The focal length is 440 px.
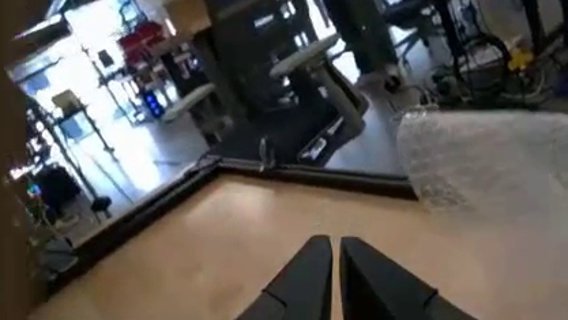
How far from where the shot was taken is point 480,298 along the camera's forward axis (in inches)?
11.93

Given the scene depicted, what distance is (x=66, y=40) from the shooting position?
413.8 cm

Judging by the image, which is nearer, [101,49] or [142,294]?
[142,294]

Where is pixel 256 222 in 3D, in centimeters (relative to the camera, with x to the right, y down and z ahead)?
(-3.5, 8.1, 56.4)

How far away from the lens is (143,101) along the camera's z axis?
4.160 meters

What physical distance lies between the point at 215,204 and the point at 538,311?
0.482m

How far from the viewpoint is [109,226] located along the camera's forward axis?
72.4 centimetres

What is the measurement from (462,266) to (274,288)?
308mm

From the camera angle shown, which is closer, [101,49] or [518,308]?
[518,308]

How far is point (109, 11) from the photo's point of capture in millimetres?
4292

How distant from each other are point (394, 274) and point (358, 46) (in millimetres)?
2461

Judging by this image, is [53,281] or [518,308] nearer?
[518,308]

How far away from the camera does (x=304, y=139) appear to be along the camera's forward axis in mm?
1239

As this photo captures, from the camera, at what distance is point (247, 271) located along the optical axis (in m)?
0.467

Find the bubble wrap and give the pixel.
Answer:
[560,204]

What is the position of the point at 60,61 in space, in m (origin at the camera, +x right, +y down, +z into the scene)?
(-2.070, -0.906, 4.132)

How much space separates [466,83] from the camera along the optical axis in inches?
74.22
